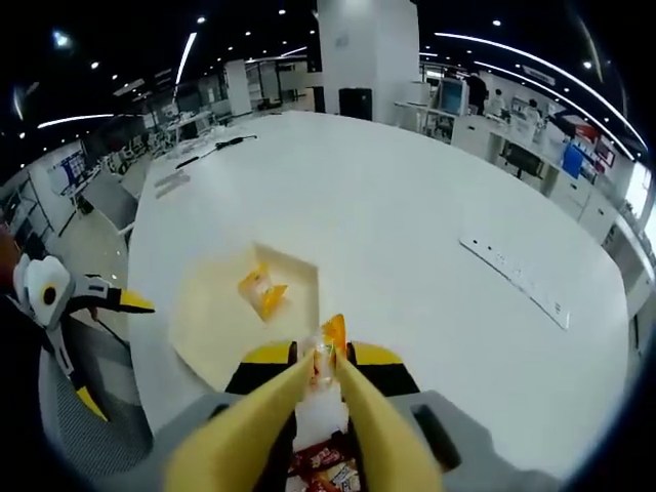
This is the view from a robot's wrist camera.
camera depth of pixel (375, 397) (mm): 56
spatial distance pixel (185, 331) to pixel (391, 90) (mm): 3053
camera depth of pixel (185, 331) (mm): 231
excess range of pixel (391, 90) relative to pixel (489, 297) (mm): 1883
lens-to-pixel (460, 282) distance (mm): 283
